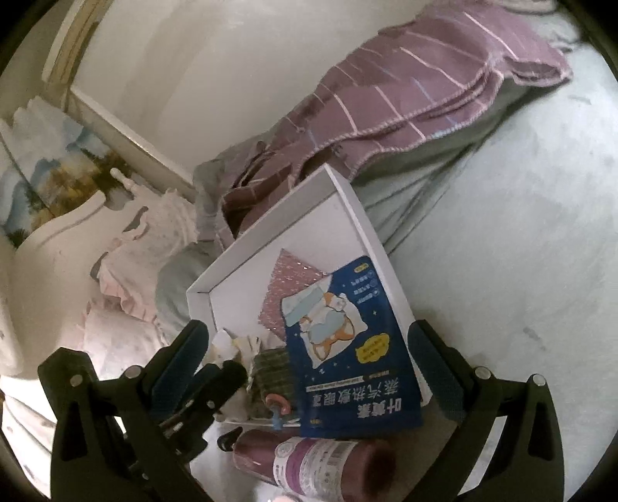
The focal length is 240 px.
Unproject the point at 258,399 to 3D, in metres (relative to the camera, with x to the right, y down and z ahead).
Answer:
(-0.047, 0.141, 0.197)

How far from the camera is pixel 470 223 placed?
0.180m

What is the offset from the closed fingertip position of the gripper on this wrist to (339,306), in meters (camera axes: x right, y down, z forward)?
(0.024, 0.003, 0.048)

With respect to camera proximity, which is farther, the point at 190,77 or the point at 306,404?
the point at 190,77

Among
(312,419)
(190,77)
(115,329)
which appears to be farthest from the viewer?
(190,77)

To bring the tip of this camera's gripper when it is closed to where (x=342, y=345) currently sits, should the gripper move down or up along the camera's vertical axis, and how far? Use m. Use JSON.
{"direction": "down", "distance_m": 0.031}

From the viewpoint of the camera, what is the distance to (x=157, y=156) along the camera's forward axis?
0.990 m

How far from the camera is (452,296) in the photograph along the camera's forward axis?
162 millimetres

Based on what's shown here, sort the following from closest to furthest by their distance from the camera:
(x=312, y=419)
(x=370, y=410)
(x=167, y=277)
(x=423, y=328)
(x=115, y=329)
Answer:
(x=423, y=328) < (x=370, y=410) < (x=312, y=419) < (x=167, y=277) < (x=115, y=329)

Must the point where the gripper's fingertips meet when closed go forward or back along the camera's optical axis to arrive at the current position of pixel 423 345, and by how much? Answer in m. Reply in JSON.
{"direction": "back", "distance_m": 0.040}

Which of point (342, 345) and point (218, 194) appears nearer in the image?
point (342, 345)

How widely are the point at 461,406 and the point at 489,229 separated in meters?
0.169

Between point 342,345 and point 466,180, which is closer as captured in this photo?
point 342,345

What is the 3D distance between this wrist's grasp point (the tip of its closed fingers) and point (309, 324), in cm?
6.4

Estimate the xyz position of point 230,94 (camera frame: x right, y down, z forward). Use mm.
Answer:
(-331, -698, 825)

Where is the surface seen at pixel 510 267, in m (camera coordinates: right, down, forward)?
(0.156, 0.010, 0.131)

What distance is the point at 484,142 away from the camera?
0.203 m

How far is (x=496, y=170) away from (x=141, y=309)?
3.058 ft

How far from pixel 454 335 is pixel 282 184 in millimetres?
244

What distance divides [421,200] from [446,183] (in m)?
0.039

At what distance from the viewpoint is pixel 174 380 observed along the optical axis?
0.231 feet

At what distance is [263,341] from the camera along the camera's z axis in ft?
0.835

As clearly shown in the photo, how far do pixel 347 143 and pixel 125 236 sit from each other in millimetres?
929

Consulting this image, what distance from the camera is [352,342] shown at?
16.0 cm

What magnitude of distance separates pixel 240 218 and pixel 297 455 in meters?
0.281

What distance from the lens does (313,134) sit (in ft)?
0.708

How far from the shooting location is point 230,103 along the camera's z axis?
2.803ft
